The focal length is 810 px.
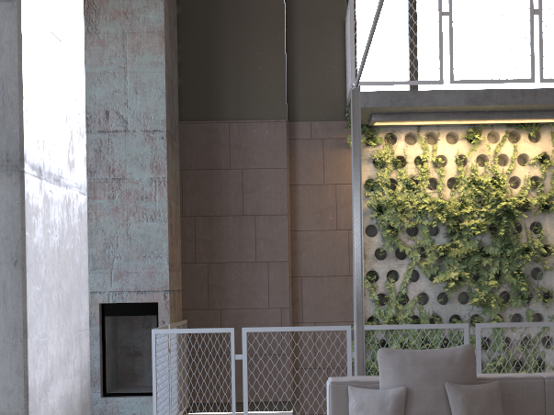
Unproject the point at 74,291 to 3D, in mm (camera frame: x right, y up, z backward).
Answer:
(-519, -217, -2079)

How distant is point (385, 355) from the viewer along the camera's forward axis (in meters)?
4.46

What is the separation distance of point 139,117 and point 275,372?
299cm

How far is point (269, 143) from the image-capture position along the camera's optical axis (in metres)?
8.78

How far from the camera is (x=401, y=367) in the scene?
440cm

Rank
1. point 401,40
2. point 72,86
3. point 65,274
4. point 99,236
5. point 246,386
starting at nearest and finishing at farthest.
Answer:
point 65,274 → point 72,86 → point 246,386 → point 99,236 → point 401,40

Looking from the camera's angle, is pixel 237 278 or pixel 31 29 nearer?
pixel 31 29

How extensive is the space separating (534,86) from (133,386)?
5418 millimetres

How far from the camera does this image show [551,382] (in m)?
4.51

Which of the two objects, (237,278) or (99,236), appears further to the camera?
(237,278)

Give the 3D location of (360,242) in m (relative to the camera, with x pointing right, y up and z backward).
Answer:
(0.58, -0.25, -5.57)

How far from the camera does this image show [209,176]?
877 cm

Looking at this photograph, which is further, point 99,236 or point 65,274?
point 99,236

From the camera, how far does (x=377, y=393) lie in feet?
14.4

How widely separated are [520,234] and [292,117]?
2.83m

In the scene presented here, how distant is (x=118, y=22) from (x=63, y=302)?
258 inches

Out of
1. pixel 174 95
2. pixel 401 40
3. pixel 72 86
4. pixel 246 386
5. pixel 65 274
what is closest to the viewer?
pixel 65 274

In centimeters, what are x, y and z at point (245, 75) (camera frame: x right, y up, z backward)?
(-33, 141, -888)

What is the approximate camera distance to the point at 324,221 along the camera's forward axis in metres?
8.80

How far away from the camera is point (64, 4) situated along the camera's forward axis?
211 cm

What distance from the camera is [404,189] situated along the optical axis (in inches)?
351

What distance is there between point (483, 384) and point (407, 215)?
4609mm

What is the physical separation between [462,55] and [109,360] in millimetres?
5043
